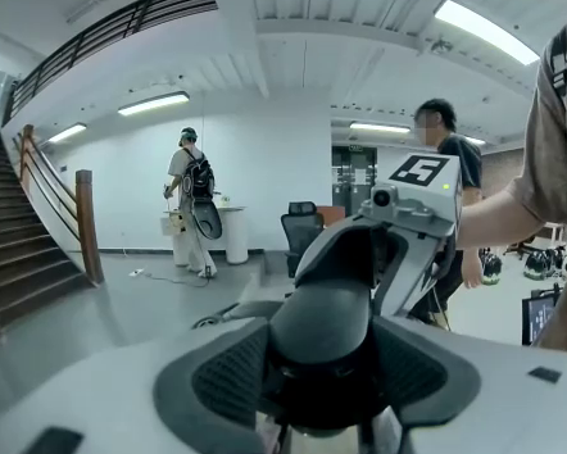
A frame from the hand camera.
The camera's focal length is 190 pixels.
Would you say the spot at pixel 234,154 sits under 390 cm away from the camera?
Yes.
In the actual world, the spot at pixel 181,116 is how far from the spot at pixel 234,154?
It comes to 116.0 cm.
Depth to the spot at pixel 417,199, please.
Estimated at 15.0 cm.
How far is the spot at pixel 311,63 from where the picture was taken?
Somewhere near 203.5 cm.
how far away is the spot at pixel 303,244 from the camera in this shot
Depth: 218.7 cm.
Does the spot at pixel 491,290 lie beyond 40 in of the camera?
Yes.
